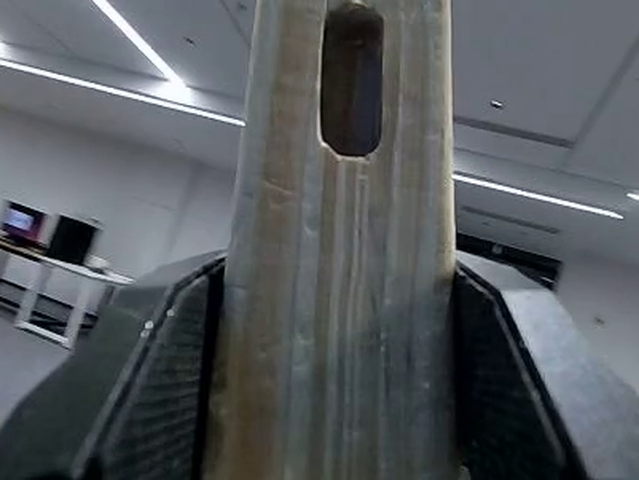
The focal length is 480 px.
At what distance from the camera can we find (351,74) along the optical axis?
0.10 meters

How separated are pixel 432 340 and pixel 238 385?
0.03 metres

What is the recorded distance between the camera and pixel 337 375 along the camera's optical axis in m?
0.08

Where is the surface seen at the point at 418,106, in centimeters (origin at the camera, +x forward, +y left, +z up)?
(8.9, -1.8, 2.5)

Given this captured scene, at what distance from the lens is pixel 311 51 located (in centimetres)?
9.2

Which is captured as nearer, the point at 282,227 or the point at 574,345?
the point at 574,345

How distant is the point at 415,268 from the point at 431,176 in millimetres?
17

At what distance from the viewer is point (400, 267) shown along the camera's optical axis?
0.269 ft

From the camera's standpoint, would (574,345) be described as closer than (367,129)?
Yes

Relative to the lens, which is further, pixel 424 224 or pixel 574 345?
pixel 424 224

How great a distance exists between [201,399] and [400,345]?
3.3 centimetres

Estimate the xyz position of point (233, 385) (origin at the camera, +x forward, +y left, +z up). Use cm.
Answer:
(7.8, 1.4, -2.3)

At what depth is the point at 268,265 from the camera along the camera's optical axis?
8.2cm

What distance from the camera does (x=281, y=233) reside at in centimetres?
8.4

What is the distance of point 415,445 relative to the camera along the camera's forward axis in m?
0.08

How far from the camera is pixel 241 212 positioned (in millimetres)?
85

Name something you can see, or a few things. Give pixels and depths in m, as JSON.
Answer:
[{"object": "loose leg", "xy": [343, 300], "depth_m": 0.081}]

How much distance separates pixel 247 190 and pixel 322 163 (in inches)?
0.56
